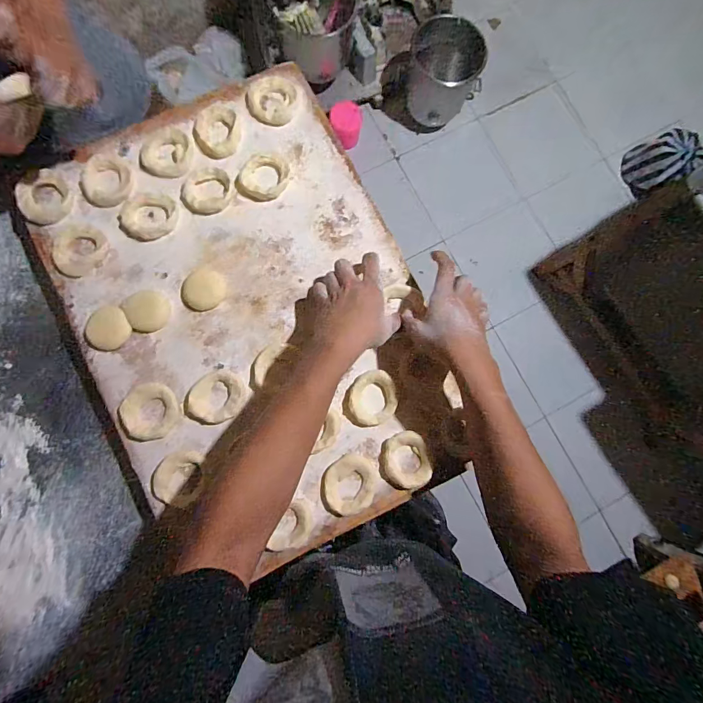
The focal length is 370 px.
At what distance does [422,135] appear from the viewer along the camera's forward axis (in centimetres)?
155.6

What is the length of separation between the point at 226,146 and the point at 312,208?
0.147 m

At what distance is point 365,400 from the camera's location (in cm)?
47.1

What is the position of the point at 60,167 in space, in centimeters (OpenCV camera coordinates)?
(-38.6, -24.4, 49.5)

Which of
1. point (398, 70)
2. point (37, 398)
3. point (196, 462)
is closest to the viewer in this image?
point (196, 462)

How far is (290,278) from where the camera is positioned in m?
0.493

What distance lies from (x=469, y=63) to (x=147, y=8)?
1162mm

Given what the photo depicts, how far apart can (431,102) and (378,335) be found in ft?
4.819

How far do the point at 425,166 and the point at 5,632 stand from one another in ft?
5.809

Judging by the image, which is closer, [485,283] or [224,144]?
[224,144]

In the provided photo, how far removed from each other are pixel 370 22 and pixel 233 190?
1465 millimetres

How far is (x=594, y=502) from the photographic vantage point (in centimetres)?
148.8

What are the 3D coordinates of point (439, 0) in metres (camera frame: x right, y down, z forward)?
(0.339, -1.348, 1.435)

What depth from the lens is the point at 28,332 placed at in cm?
50.8

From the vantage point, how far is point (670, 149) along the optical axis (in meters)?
1.379

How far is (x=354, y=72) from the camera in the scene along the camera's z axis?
1.441 metres

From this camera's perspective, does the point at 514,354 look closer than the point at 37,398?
No

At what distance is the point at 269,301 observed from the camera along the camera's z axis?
1.600 ft

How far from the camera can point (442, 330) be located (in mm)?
404

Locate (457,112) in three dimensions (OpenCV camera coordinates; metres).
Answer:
(0.421, -0.951, 1.491)

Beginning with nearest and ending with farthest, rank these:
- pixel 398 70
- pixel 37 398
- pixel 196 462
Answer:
pixel 196 462
pixel 37 398
pixel 398 70

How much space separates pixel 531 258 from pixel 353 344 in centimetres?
134.8

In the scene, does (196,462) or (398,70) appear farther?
(398,70)
